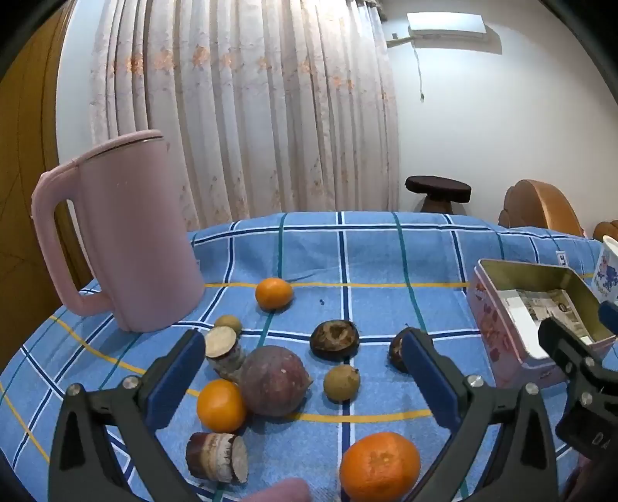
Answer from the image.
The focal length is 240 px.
What depth would a depth sensor at the camera report for the pink jug located at column 135, row 239 in meters? Use a full sentence. Measured from the camera, the pink jug located at column 135, row 239 is 0.192 metres away.
How far does the fruits located at column 275, row 380 lie from the point of view of this shot in meters? Use a full sentence. The picture puts the fruits located at column 275, row 380 at a depth of 0.129 metres.
The spot at column 255, row 272 — depth in meters? Use a full sentence. The depth of the spot at column 255, row 272 is 0.305 metres.
So how far away from us is the spot at column 464, row 210 in this picture in meters? Use a full sentence. Seen from the camera, the spot at column 464, row 210 lies at a depth of 1.985 metres.
